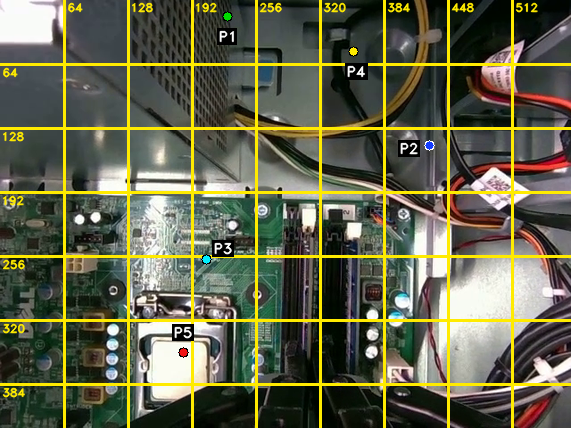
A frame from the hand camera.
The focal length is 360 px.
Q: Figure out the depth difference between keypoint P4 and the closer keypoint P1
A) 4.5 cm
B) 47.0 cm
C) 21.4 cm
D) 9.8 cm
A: A
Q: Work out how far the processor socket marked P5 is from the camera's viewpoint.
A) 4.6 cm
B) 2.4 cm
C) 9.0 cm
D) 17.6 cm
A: D
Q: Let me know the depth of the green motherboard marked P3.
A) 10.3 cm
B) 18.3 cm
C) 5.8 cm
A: B
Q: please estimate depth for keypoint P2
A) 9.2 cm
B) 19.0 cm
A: B
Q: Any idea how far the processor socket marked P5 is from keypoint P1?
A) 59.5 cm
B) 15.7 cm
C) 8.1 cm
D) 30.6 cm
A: B
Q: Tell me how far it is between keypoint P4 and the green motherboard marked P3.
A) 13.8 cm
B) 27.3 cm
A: A
